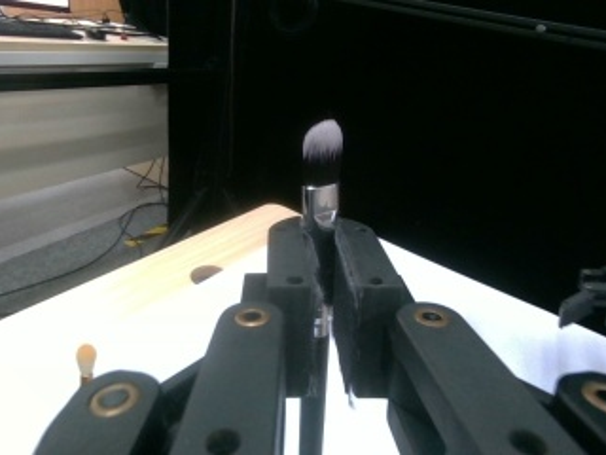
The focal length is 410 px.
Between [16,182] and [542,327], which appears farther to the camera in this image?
[16,182]

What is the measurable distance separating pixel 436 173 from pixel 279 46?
0.686m

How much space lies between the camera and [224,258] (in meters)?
0.551

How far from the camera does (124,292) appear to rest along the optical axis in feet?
1.484

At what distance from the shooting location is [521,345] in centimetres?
48.7

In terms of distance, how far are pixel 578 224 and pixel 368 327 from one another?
1.219 meters

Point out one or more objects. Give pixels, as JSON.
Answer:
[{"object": "upright makeup brush", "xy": [322, 179]}]

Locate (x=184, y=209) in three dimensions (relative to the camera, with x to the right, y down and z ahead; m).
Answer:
(-0.458, -0.070, 1.555)

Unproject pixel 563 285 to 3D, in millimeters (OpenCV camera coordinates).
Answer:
(703, 156, 1148)

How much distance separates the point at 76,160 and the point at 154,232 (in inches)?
17.96

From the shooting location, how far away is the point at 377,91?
126.3 cm

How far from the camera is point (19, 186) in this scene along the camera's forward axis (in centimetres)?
136.5

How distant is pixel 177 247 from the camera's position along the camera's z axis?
55.3 cm

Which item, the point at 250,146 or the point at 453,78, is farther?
the point at 250,146

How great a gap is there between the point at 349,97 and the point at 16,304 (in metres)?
1.275

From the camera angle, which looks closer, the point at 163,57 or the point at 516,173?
the point at 516,173

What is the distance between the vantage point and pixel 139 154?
1812mm

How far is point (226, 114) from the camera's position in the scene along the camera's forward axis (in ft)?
4.763
